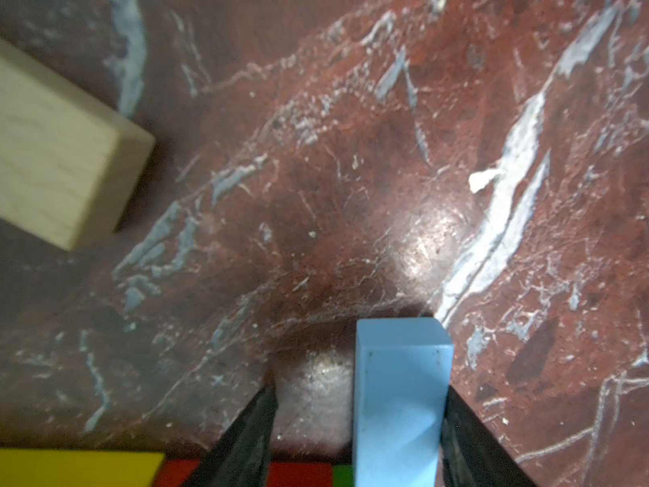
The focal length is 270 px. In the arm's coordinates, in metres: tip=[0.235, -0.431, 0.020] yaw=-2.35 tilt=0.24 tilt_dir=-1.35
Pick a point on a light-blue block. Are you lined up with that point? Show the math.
Light-blue block: pixel (402, 347)
Going straight down, the gripper lands at: (355, 397)
Error right in the picture ~ 0.013 m
Error up in the picture ~ 0.024 m
Picture right, in the arm's axes = (cos(yaw), sin(yaw)) = (cos(-2.35), sin(-2.35)) = (-0.703, -0.711)
Picture up, in the arm's axes = (-sin(yaw), cos(yaw)) = (0.711, -0.703)
Move = error right * picture right + error up * picture up = 0.013 * (-0.703, -0.711) + 0.024 * (0.711, -0.703) = (0.008, -0.026) m
New position = tip + move = (0.235, -0.431) + (0.008, -0.026) = (0.243, -0.457) m
Distance to move = sqrt(0.008**2 + (-0.026)**2) = 0.027 m
Lined up (within 0.02 m)? 0.027 >= 0.02, so no
